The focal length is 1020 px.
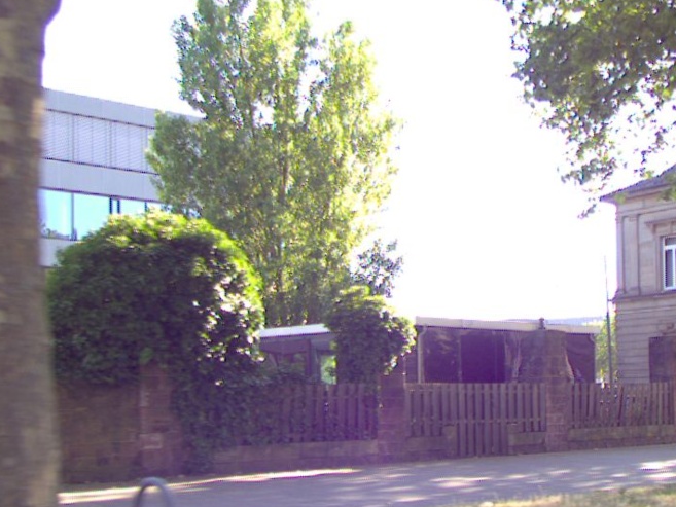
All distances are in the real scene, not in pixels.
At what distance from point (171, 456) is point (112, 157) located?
130 ft

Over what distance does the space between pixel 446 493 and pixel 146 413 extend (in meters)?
5.12

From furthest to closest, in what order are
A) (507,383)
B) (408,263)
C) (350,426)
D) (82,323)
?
(408,263) → (507,383) → (350,426) → (82,323)

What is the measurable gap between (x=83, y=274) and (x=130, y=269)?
68cm

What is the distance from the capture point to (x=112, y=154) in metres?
53.9

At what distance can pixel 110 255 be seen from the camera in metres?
15.7

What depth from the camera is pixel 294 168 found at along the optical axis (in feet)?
103

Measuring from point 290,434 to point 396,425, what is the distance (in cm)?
234

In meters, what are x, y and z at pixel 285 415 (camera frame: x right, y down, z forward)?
(-0.89, 2.68, 17.43)

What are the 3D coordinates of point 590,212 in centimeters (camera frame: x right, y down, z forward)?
(519, -81, 2095)

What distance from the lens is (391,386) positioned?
18.9 m

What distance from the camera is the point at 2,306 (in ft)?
19.2

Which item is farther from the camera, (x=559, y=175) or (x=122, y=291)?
(x=559, y=175)

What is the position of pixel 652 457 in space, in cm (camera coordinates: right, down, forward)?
(605, 373, 1905)

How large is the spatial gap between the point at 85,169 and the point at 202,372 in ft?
125

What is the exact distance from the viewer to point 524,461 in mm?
18313

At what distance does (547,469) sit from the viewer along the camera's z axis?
54.5 feet

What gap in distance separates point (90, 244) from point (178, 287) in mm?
1488

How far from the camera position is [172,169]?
108 feet

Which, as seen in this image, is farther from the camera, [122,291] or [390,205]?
[390,205]

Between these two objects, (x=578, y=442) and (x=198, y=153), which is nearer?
(x=578, y=442)

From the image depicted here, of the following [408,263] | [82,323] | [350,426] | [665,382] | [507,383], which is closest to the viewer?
[82,323]

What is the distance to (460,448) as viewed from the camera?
19.8 metres
